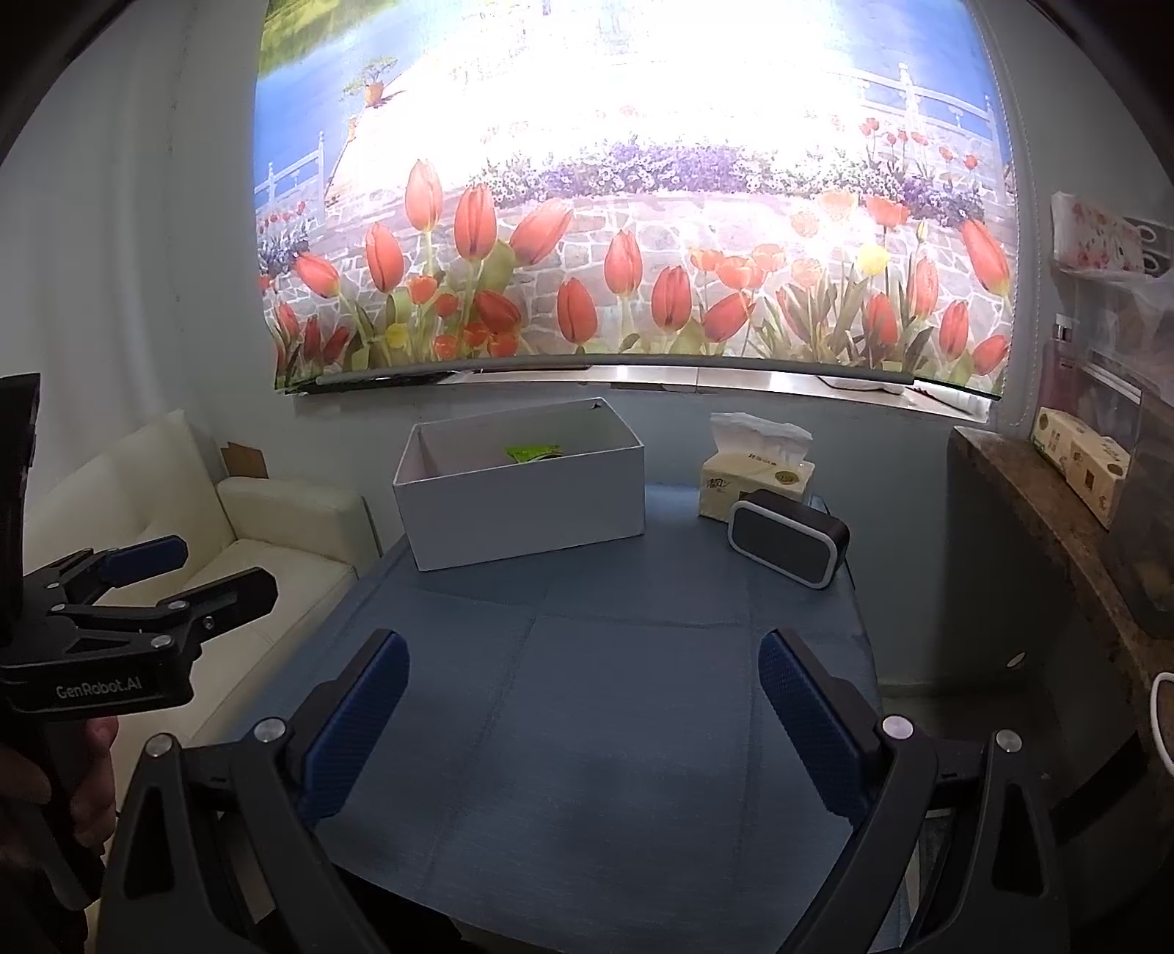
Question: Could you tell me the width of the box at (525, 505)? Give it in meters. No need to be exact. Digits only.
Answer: 0.28

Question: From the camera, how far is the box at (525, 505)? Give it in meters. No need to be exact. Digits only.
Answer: 0.51

